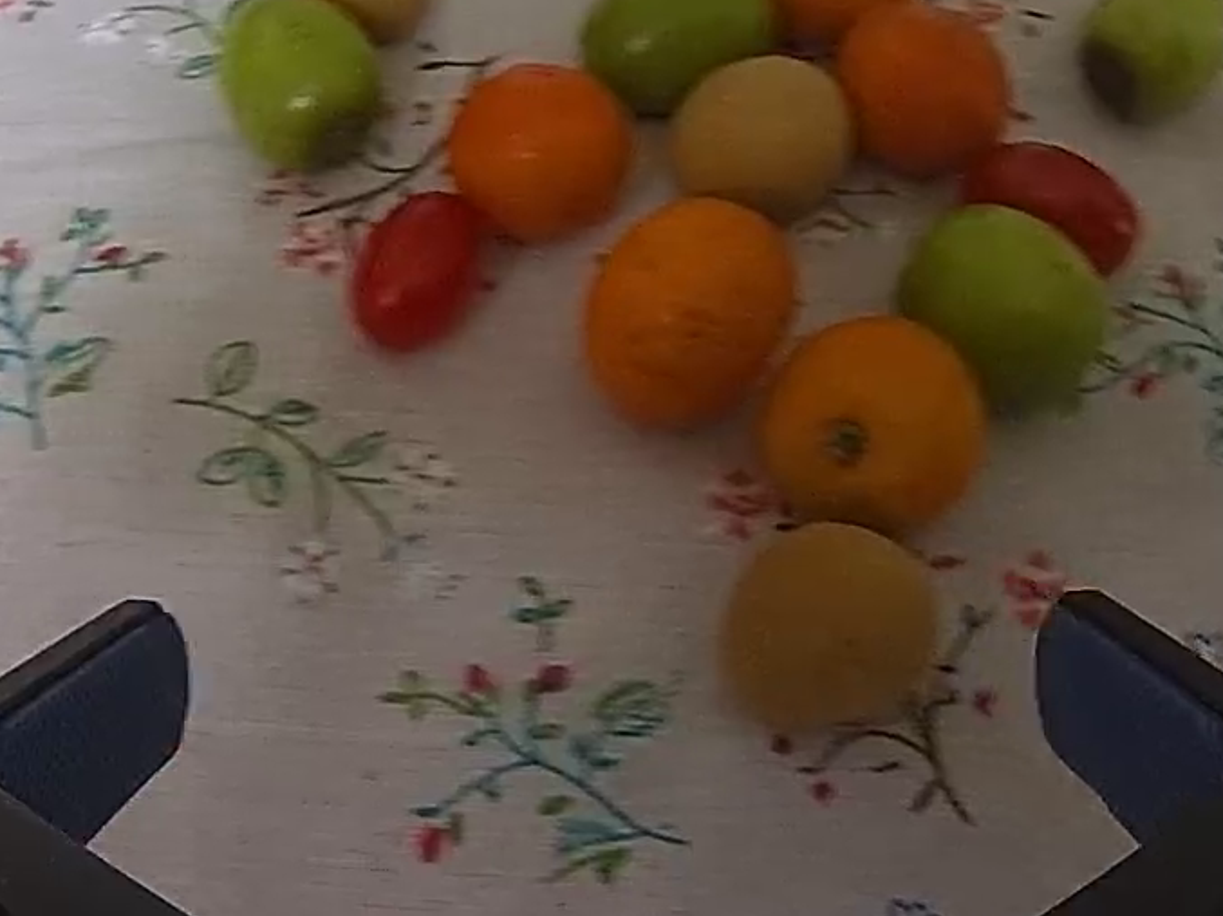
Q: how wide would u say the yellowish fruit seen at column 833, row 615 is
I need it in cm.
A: Roughly 2.9 cm.
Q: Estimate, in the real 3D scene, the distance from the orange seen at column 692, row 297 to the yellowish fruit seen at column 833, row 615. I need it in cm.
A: About 4.9 cm.
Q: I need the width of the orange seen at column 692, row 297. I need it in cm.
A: About 2.7 cm across.
